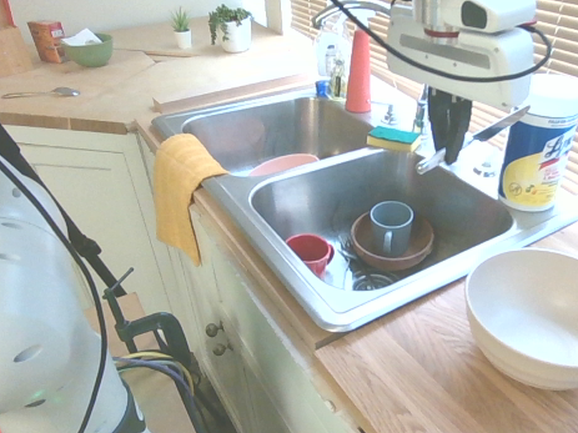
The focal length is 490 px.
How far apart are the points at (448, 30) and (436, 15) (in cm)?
2.5
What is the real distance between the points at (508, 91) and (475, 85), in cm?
4.5
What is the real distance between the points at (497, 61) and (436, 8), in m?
0.085
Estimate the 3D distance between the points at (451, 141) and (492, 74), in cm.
11.8
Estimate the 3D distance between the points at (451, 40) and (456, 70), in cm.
3.2
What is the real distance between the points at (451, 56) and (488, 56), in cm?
5.2
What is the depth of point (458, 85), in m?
0.557
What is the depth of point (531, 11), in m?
0.492
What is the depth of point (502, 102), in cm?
51.9
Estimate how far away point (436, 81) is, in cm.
58.5
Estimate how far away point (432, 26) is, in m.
0.537
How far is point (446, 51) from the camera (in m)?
0.555
